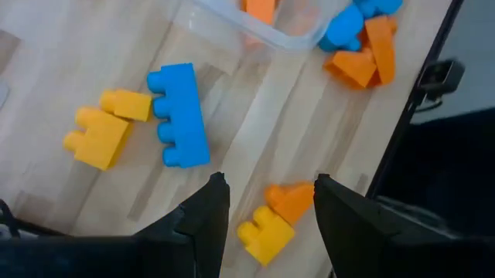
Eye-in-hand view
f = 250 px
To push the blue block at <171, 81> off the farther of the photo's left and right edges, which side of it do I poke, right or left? left
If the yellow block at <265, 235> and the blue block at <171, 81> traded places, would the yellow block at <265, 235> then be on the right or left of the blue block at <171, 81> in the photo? left
